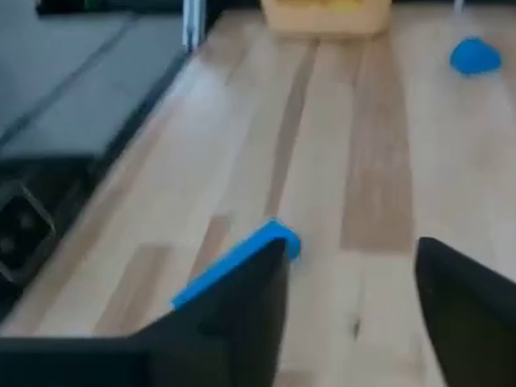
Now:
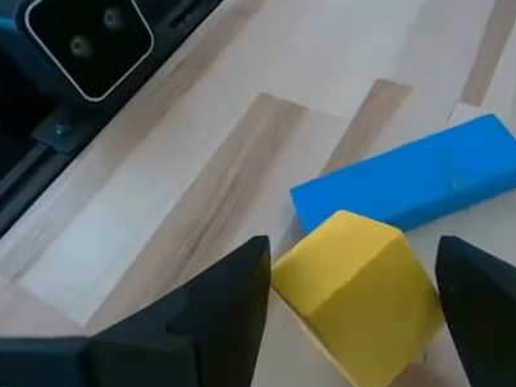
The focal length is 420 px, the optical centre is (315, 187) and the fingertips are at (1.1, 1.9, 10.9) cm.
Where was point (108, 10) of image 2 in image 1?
[22, 217]
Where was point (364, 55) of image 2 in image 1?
[202, 203]
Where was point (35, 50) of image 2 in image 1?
out of view
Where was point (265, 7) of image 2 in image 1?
[136, 183]
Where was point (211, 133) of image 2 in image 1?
[109, 279]
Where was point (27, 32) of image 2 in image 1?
out of view
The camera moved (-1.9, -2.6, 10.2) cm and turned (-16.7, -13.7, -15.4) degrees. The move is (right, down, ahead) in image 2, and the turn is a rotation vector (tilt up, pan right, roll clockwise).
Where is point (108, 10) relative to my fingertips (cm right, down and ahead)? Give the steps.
Match in image 1: (22, 217)
Lens distortion: too large to triangulate
Depth by eye ≈ 16.3 cm
Right of the camera = (x - centre x) × depth / focal length = (108 - 315) × 16.3 / 420 = -8.0 cm
Down from the camera = (y - centre y) × depth / focal length = (10 - 187) × 16.3 / 420 = -6.9 cm
Offset = (right, down, depth) - fingertips = (-8.0, -6.9, 16.3) - (1.1, 1.9, 10.9) = (-9.1, -8.8, 5.4) cm
Would the fingertips close on that exact spot? no
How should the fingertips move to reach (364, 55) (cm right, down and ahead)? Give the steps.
Match in image 1: (202, 203)
Lens distortion: small
Corrected for the turn = (202, 203) rotated by (16.7, 13.7, 15.4) degrees = (319, 63)
Parallax in x = 319 - 364 = -45 px
Pixels from centre = 319 - 315 = 4 px
Depth = (focal length × move right - pixels from centre × move ahead) / parallax = (420 × (-1.9) - 4 × 10.2) / (-45) = (-798 - 40.8) / (-45) = -838.8 / (-45) = 18.6 cm
Right of the camera = (x - centre x) × depth / focal length = (364 - 315) × 18.6 / 420 = 2.2 cm
Down from the camera = (y - centre y) × depth / focal length = (55 - 187) × 18.6 / 420 = -5.8 cm
Offset = (right, down, depth) - fingertips = (2.2, -5.8, 18.6) - (1.1, 1.9, 10.9) = (1.1, -7.7, 7.7) cm
Would the fingertips close on that exact spot? no
